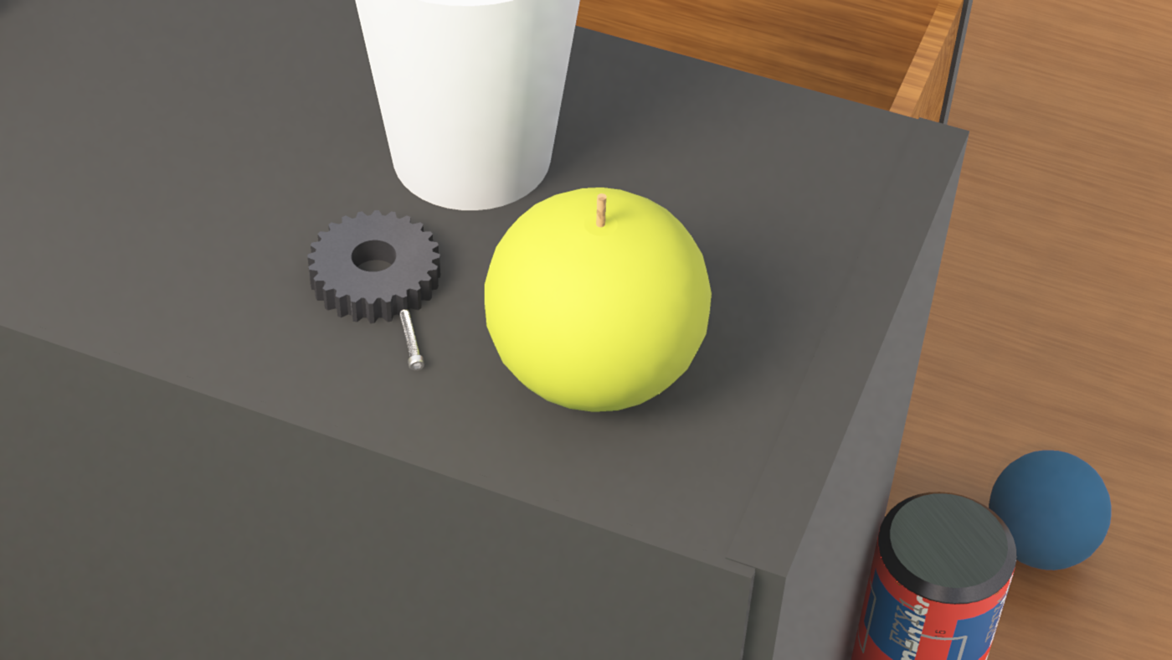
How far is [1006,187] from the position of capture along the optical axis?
109.6cm

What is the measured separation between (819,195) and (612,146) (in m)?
0.069

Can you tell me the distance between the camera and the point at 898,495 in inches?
37.30

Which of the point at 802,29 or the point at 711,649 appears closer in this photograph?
the point at 711,649

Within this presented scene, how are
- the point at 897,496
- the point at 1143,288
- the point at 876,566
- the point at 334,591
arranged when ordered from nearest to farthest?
the point at 334,591 < the point at 876,566 < the point at 897,496 < the point at 1143,288

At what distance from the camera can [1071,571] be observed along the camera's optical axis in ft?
3.016

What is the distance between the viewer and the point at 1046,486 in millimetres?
886

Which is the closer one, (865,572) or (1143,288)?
(865,572)

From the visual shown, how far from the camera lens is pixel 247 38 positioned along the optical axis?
67.9 centimetres

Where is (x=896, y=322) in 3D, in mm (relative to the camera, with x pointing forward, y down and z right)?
(613, -2, 96)

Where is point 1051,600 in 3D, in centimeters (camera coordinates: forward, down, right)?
(90.8, 12.4, 21.2)

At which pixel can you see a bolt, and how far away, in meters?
[411, 342], 0.580 meters

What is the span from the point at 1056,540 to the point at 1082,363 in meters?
0.151

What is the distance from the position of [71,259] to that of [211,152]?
0.200ft

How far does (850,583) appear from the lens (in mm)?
743

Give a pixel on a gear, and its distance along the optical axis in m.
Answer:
(377, 286), 0.588 m

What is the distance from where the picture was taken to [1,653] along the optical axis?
2.431 feet

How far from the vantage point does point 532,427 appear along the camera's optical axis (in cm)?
56.4

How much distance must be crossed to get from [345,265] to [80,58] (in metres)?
0.143
